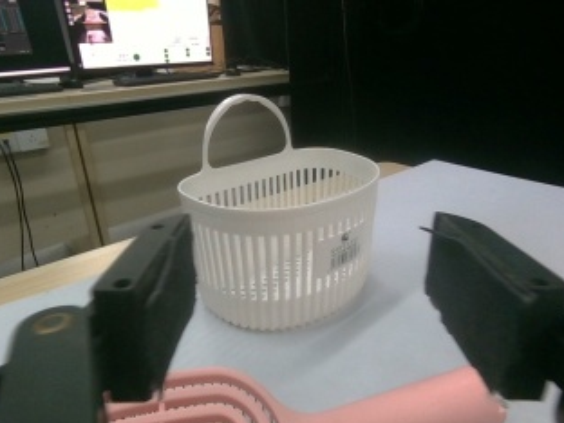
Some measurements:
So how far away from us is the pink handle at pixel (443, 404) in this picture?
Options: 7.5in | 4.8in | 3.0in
7.5in

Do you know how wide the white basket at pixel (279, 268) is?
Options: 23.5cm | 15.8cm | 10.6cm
15.8cm

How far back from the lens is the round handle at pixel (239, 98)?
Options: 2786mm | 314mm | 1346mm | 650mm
314mm

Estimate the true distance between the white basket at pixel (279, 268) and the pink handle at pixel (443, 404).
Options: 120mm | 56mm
120mm

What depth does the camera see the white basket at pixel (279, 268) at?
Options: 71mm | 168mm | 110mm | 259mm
259mm

